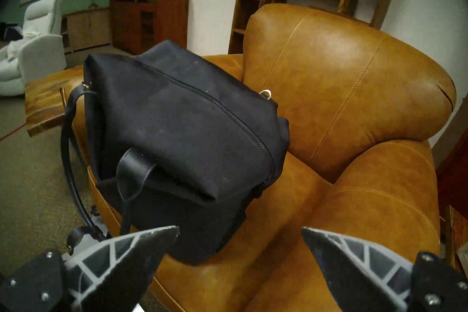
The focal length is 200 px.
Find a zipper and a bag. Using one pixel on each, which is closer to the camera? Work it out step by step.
Zipper: at (174, 81), depth: about 31.4 cm
Bag: at (207, 140), depth: about 24.5 cm
Depths: 24.5 < 31.4
Answer: bag
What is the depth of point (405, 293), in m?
0.051
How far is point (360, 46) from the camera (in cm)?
53.6
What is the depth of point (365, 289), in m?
0.063
